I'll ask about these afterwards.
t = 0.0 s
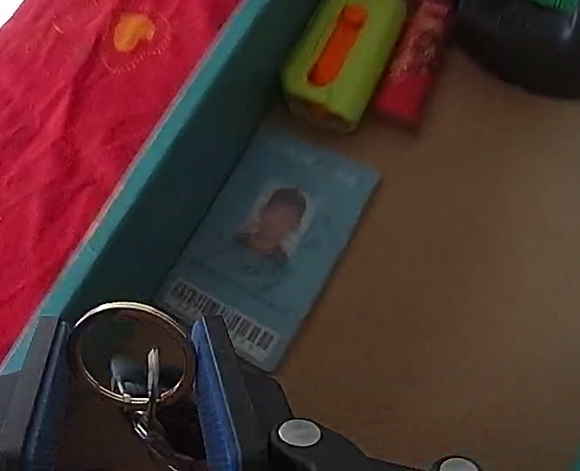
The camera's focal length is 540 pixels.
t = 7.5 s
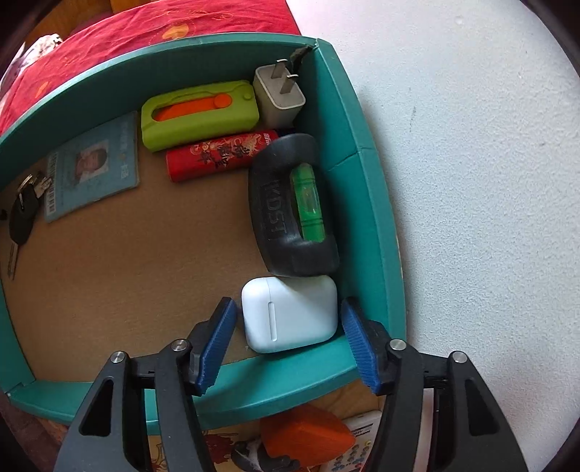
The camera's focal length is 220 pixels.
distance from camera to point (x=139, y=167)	11.5 cm
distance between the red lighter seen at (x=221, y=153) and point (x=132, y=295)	10.4 cm
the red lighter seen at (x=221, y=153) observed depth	12.1 cm
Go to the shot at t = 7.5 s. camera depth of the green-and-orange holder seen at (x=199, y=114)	11.0 cm
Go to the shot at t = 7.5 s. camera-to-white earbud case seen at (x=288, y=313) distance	12.2 cm
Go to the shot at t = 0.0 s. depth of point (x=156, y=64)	24.5 cm
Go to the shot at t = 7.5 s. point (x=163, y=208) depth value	12.2 cm
